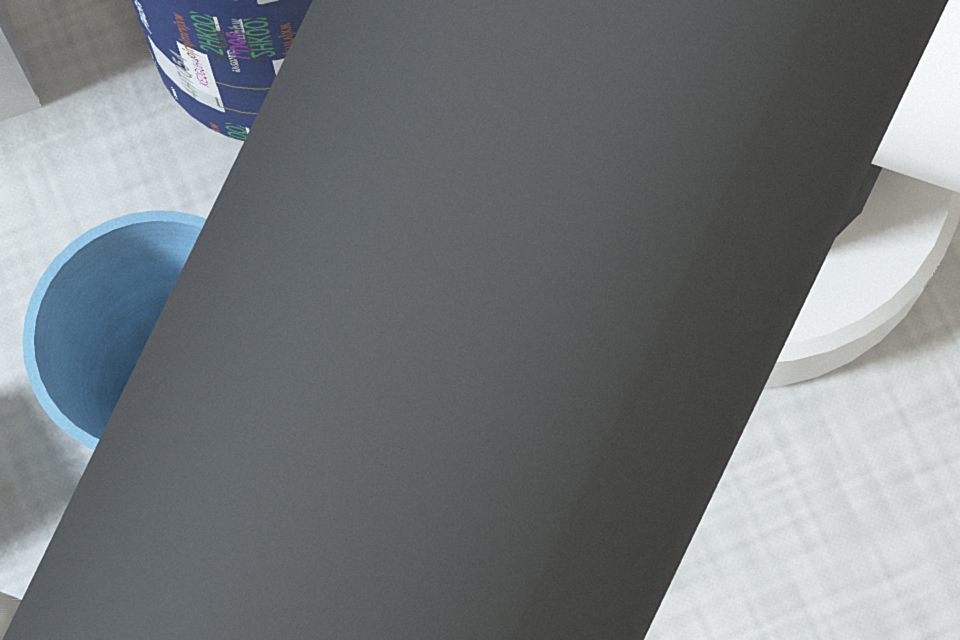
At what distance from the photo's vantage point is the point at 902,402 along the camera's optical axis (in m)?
0.627

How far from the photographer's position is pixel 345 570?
240 mm

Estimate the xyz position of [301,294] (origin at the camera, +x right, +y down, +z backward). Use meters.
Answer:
(-0.021, -0.003, -0.246)

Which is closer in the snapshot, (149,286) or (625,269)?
(625,269)

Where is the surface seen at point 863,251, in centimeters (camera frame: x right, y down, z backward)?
(11.2, -2.0, -60.4)

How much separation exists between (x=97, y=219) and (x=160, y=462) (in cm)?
40.8

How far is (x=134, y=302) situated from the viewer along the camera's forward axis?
58.9 cm

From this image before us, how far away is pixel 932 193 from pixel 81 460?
26.5cm

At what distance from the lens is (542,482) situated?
9.59 inches

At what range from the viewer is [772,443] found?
0.623 meters

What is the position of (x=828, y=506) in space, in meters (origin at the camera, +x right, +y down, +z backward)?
(0.104, 0.055, -0.617)

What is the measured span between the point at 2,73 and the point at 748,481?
0.842ft

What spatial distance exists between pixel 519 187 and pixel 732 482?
15.36 inches

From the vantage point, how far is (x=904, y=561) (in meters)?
0.612

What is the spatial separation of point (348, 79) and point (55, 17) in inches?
17.31

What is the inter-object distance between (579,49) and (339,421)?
5.2 cm

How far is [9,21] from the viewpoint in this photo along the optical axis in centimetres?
65.6

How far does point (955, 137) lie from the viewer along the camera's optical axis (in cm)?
45.2

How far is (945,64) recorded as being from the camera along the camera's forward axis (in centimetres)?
43.9

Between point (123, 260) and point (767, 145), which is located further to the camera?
point (123, 260)
